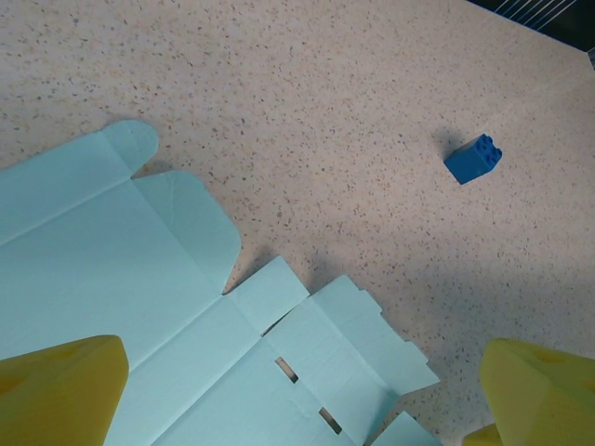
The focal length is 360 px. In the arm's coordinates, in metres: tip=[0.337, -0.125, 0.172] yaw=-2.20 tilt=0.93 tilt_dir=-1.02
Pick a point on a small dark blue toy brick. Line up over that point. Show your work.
Small dark blue toy brick: pixel (478, 157)
Spot straight below the gripper: (189, 358)
Offset right in the picture ≈ 0.255 m
Offset up in the picture ≈ 0.190 m
Picture right, in the arm's axes = (cos(yaw), sin(yaw)) = (cos(-2.20), sin(-2.20)) = (-0.589, -0.808)
Picture up, in the arm's axes = (-sin(yaw), cos(yaw)) = (0.808, -0.589)
Move = offset right × picture right + offset up × picture up = 0.255 × (-0.589, -0.808) + 0.190 × (0.808, -0.589) = (0.003, -0.318) m
Target = tip + move = (0.337, -0.125) + (0.003, -0.318) = (0.340, -0.443) m
Distance to move = √(0.003² + (-0.318)²) = 0.318 m
Lined up to begin with (within 0.02 m)? 0.318 ≥ 0.02, so no
